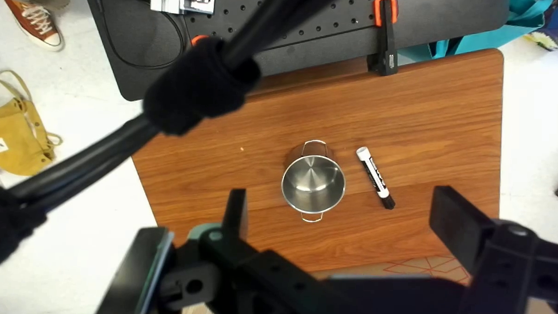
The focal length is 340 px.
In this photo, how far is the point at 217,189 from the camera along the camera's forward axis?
613 millimetres

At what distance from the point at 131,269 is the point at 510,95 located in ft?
5.176

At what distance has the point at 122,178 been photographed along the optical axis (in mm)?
1494

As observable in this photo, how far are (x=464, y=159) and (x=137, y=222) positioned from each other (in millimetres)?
1420

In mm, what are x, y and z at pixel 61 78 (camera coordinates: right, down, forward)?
(-849, -307, 1342)

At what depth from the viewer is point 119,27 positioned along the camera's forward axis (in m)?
0.522

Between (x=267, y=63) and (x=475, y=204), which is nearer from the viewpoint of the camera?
(x=267, y=63)

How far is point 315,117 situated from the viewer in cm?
55.4

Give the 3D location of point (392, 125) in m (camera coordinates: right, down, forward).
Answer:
(0.183, -0.051, 0.548)

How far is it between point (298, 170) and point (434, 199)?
42.2cm

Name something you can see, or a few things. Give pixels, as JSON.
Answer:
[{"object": "thick black cable", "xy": [100, 150]}]

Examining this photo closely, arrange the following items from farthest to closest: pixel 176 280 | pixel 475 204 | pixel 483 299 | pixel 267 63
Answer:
pixel 475 204 → pixel 267 63 → pixel 176 280 → pixel 483 299

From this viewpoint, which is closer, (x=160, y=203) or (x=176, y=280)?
(x=176, y=280)

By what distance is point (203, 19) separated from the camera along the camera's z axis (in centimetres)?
51.0

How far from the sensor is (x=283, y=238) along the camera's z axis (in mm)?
639

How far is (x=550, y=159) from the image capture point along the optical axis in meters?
1.414

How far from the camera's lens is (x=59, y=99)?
4.508ft
